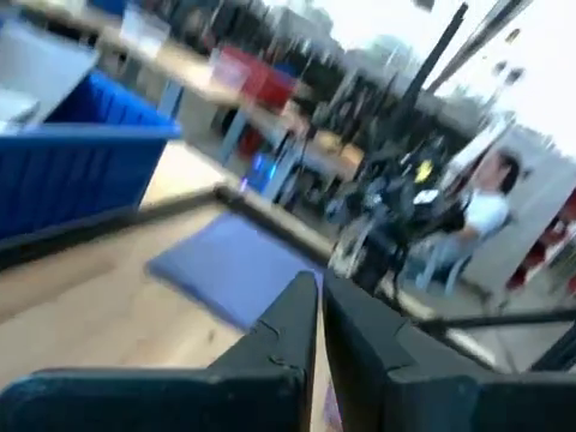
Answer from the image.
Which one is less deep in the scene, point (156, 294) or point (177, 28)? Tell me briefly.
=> Going with point (156, 294).
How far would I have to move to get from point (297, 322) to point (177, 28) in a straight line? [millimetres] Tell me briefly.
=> Somewhere around 3549 mm.
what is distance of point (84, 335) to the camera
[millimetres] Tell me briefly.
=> Roughly 388 mm.
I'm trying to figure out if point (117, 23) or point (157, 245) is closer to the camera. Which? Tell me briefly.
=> The nearer one is point (157, 245).
